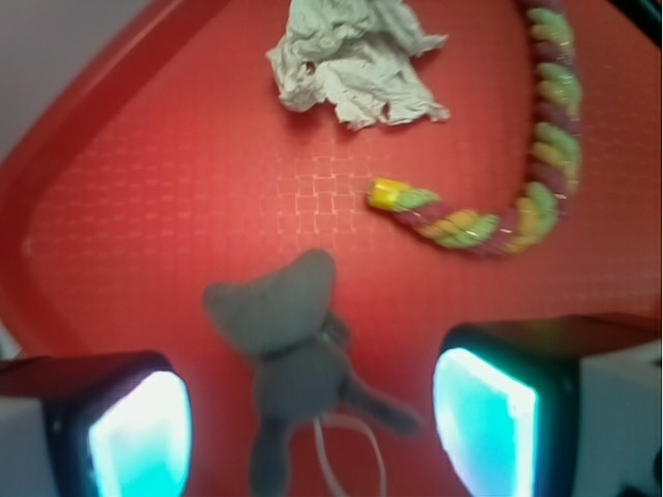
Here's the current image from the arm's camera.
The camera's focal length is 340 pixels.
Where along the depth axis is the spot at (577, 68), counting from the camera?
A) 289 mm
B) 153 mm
B) 153 mm
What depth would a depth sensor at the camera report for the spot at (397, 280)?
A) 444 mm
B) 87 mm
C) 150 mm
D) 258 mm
C) 150 mm
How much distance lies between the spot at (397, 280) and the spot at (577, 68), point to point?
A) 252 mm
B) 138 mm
B) 138 mm
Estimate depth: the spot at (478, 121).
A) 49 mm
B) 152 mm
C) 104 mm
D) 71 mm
B) 152 mm
